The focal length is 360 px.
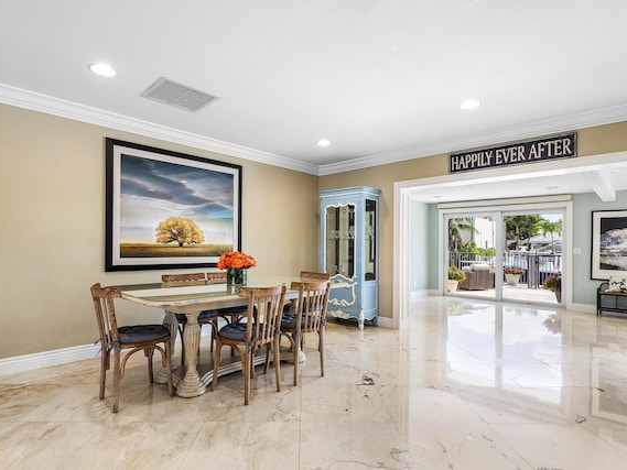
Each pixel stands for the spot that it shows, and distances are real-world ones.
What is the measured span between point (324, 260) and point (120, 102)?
133 inches

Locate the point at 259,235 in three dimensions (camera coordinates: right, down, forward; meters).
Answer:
(-0.79, 0.00, 5.25)

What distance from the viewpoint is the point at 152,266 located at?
163 inches

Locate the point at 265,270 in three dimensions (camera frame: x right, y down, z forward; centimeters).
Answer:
(-72, 52, 532)

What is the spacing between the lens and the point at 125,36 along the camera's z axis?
2.36 m

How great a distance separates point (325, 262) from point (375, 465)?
371 cm

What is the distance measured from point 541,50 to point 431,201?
6.21m

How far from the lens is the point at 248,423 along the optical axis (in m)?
2.42

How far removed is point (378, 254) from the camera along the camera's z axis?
5387 mm

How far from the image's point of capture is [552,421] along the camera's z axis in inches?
98.2

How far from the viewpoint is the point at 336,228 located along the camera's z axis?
553 centimetres

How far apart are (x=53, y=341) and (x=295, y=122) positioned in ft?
10.8

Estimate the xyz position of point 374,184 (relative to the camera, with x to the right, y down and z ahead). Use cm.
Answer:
(92, -77, 547)

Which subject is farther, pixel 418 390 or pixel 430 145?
pixel 430 145

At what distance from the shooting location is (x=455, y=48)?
2.48m

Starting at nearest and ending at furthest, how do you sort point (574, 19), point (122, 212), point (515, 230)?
1. point (574, 19)
2. point (122, 212)
3. point (515, 230)

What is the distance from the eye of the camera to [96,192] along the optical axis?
3.72 metres

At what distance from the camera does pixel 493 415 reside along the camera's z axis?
8.40 ft

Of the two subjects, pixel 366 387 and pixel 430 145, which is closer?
pixel 366 387

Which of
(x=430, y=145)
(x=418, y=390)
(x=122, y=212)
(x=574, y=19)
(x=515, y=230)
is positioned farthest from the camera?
(x=515, y=230)

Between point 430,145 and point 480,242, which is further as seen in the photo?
point 480,242

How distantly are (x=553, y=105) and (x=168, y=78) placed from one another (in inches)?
138

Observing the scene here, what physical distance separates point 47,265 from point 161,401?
1822 mm
